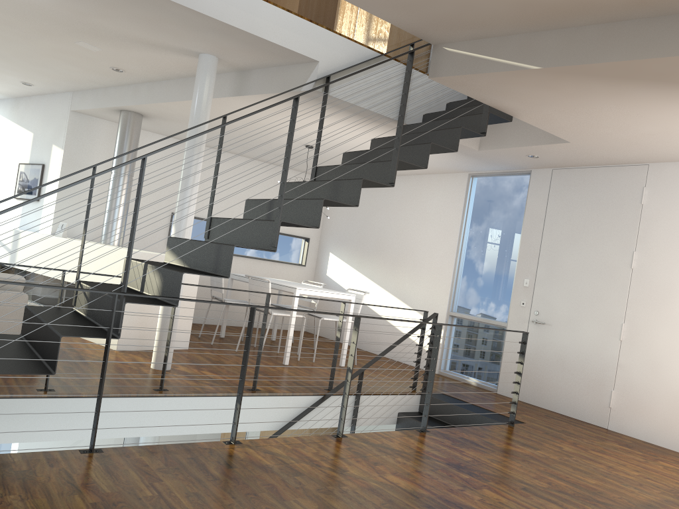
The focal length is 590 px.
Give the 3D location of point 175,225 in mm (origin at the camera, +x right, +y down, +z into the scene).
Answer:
(-1236, -338, 4427)

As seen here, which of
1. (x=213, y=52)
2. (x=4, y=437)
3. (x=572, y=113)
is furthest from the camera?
(x=213, y=52)

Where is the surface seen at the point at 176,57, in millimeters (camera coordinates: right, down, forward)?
(-1282, -1667, 4609)

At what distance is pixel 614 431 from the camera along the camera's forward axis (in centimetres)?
476

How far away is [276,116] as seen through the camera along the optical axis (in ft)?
17.0

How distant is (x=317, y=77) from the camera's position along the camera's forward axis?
4207mm

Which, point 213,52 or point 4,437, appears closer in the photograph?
point 4,437

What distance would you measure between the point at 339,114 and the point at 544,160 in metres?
1.91

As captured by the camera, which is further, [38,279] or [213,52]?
[38,279]

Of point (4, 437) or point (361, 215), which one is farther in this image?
point (361, 215)

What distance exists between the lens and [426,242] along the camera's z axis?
671 cm

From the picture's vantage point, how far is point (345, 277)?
782 centimetres

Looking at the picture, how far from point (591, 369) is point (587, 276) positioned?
0.80 meters

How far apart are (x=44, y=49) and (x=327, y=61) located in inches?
99.3

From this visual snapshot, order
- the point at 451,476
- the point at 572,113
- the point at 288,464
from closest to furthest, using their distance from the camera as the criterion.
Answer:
the point at 288,464
the point at 451,476
the point at 572,113

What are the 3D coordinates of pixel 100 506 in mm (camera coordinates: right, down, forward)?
(-845, 838, 2078)

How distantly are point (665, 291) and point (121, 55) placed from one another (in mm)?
4723

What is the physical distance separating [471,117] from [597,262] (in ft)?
6.21

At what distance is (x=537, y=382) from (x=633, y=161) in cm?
208

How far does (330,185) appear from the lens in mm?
3623

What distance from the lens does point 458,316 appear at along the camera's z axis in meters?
6.22

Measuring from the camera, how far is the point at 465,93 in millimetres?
3782

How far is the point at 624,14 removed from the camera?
288cm
